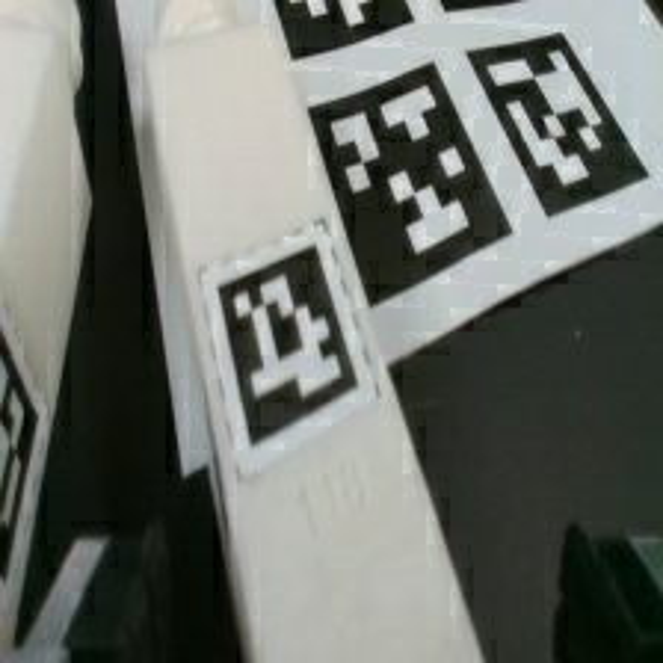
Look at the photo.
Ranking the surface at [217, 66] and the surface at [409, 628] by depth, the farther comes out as the surface at [217, 66].
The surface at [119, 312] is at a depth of 0.115 m.
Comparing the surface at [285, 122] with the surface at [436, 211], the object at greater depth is the surface at [436, 211].
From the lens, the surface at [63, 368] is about 0.108 m away.
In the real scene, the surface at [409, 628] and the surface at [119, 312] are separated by 0.084 m, point to point.
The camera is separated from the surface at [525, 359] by 0.126 m.
